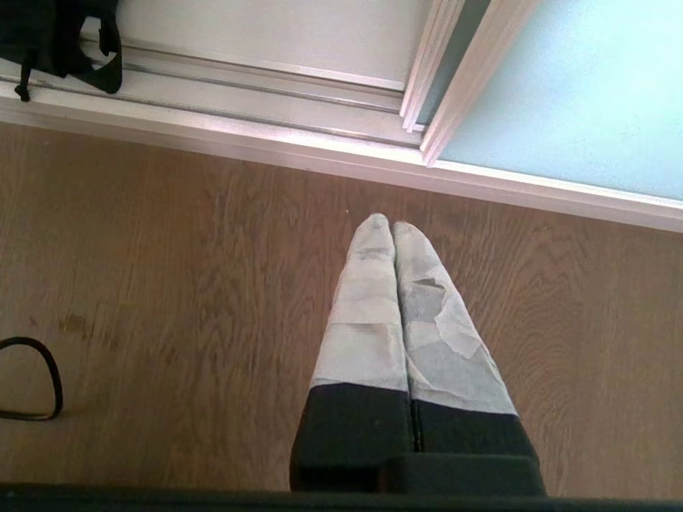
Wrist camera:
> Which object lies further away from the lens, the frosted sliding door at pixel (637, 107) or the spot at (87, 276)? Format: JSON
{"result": "spot at (87, 276)"}
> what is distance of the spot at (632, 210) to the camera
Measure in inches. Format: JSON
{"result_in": 21.9}
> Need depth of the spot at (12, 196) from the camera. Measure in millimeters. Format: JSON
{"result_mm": 560}
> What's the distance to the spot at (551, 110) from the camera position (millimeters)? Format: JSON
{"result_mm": 376}
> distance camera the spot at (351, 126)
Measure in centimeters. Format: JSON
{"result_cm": 52.5}
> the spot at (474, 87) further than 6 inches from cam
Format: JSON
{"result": true}
